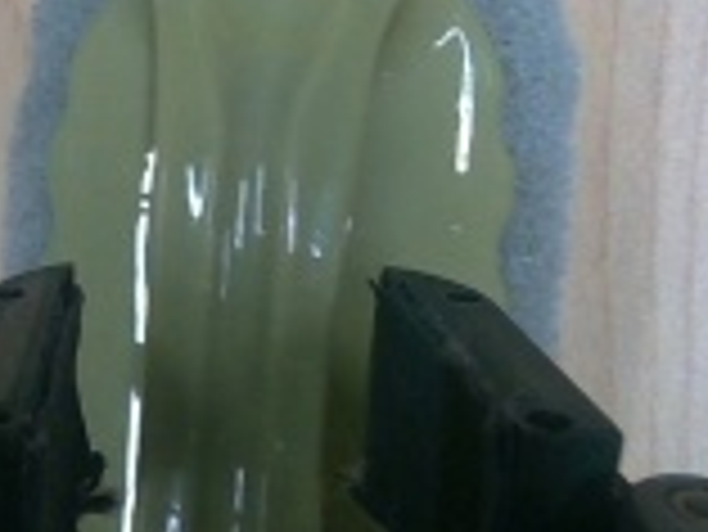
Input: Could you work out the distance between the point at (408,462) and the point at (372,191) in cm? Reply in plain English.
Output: As the crow flies, the point at (408,462) to the point at (372,191) is 3.3 cm.
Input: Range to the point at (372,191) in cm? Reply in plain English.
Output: The z-distance from the camera to the point at (372,191) is 11.5 cm.
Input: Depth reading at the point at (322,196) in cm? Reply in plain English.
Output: The point at (322,196) appears at a camera distance of 11.2 cm.
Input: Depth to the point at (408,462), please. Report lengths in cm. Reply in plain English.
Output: Along the camera's viewing axis, the point at (408,462) is 9.6 cm out.
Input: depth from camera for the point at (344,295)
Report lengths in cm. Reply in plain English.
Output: The point at (344,295) appears at a camera distance of 11.3 cm.
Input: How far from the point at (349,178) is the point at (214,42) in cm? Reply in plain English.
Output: The direct distance between the point at (214,42) and the point at (349,178) works out to 2.2 cm.
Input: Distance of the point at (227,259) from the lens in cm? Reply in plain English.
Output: The point at (227,259) sits 11.2 cm from the camera.
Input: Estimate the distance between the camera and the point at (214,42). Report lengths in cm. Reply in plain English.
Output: Relative to the camera, the point at (214,42) sits at a depth of 11.4 cm.
